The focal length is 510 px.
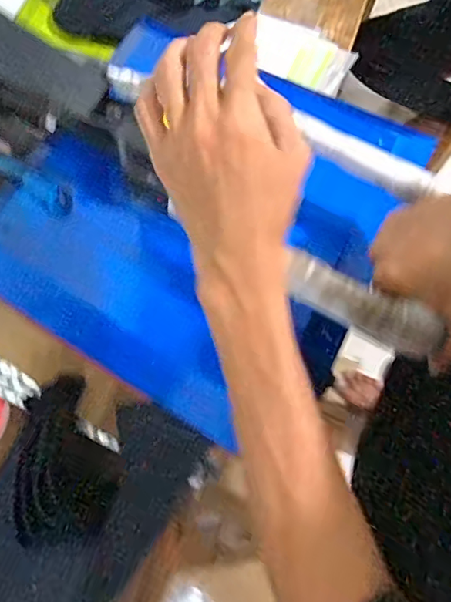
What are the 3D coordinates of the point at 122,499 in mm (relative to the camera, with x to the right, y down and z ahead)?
(-121, 210, 636)

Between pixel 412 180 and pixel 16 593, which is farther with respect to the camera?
pixel 16 593

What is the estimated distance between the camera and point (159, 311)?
0.478 meters

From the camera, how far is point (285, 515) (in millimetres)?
305

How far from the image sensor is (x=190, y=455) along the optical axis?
0.631 metres

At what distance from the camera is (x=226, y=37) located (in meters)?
0.271

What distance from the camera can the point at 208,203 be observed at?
28.1 cm

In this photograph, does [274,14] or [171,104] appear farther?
[274,14]

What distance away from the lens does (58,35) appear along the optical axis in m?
0.745

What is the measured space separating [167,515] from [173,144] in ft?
1.578

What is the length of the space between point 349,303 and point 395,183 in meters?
0.109

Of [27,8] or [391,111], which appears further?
[391,111]

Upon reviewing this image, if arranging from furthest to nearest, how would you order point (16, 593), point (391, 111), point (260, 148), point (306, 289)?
point (391, 111), point (16, 593), point (306, 289), point (260, 148)

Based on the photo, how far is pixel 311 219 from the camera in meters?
0.503

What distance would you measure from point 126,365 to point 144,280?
76 mm

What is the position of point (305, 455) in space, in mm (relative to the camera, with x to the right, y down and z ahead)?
(40, 74, 300)

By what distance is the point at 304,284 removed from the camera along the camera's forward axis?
39.3 cm

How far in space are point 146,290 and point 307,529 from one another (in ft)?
0.804

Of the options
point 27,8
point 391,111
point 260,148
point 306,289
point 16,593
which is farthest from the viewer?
point 391,111

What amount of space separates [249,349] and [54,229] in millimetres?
271

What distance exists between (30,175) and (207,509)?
16.46 inches

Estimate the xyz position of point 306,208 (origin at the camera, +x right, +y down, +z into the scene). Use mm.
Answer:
(77, -96, 502)

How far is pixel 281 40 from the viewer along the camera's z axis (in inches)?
31.47
